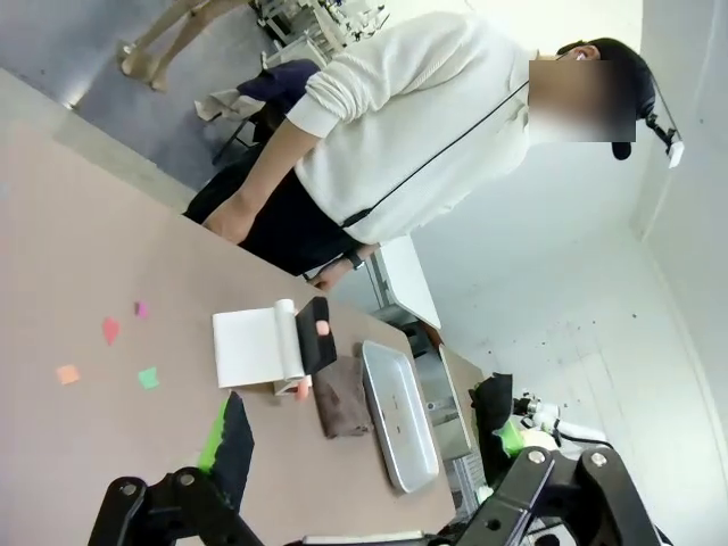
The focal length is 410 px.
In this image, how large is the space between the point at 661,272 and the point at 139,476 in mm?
4069

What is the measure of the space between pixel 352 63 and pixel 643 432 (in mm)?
3802

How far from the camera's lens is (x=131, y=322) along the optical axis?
40.3cm

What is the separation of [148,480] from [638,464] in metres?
3.949

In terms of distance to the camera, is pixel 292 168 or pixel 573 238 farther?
pixel 573 238

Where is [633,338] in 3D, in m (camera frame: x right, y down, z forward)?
(2.419, 0.415, 3.271)

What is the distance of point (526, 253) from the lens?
3.705 m

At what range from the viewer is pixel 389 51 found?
0.679 m

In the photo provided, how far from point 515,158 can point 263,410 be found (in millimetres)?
762

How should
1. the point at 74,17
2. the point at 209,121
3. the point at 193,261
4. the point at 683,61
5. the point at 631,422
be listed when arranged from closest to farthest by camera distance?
the point at 193,261, the point at 74,17, the point at 683,61, the point at 209,121, the point at 631,422

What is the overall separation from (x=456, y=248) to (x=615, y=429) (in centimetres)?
223.5

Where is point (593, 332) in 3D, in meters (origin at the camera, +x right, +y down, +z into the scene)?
(2.085, 0.368, 3.484)

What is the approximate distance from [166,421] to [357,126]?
2.109 feet

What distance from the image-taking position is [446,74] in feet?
2.340

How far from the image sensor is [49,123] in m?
1.232

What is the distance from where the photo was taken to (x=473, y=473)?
6.992 feet

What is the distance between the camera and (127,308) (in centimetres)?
40.4

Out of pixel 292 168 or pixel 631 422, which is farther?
pixel 631 422

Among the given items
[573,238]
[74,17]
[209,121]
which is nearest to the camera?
[74,17]

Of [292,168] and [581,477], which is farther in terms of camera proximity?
[292,168]

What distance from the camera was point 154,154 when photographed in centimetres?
189.3

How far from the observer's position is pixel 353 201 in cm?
86.5

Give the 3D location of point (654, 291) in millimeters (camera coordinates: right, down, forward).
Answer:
(2655, -18, 3235)
